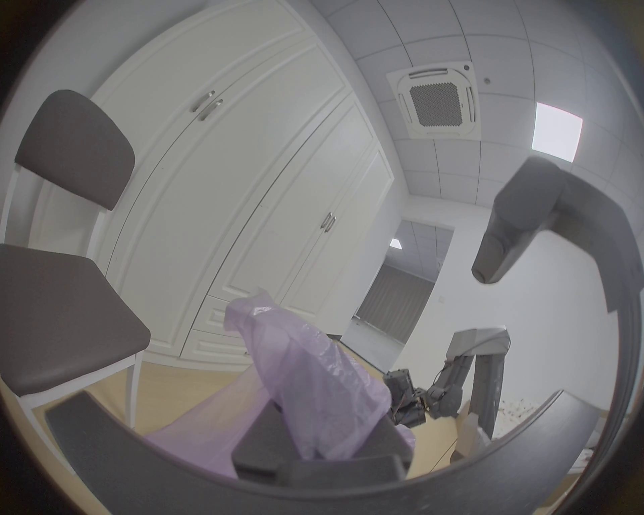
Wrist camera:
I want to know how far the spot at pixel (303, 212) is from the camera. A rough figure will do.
85 centimeters
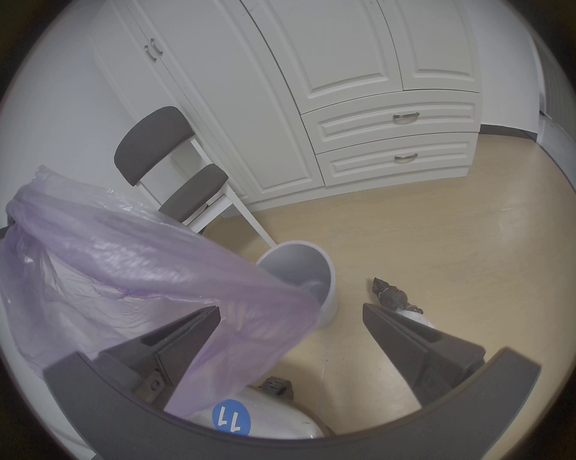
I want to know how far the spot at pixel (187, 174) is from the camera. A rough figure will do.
81 centimeters
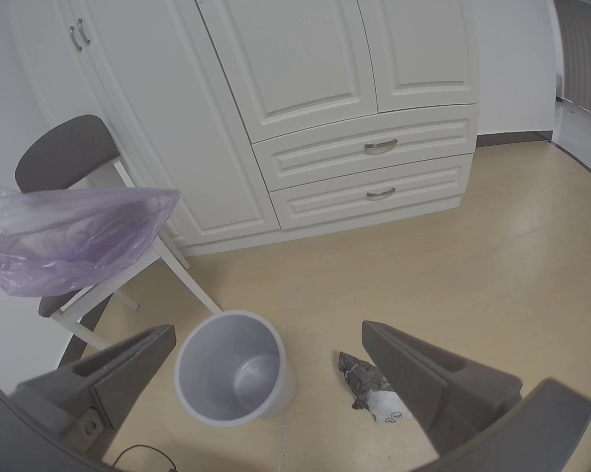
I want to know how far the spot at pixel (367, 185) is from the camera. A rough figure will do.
70 centimeters
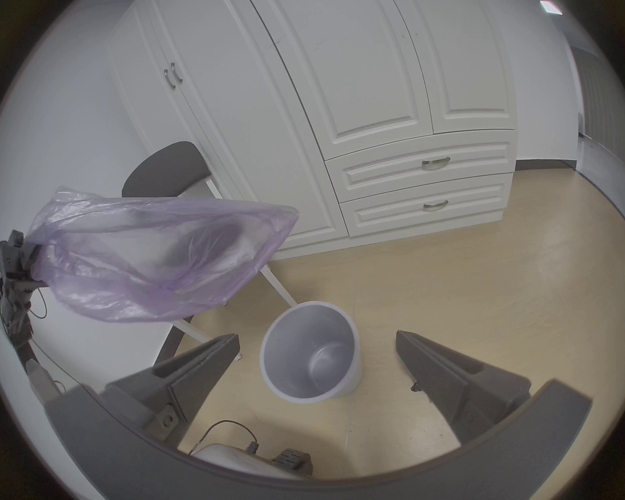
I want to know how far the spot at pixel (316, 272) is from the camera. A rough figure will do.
83 centimeters
